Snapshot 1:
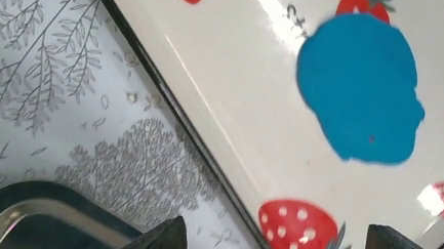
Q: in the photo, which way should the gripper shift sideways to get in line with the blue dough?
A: right
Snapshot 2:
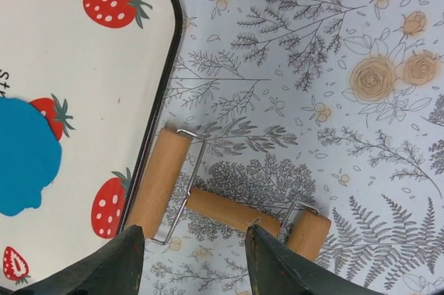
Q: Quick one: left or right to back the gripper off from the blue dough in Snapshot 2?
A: right
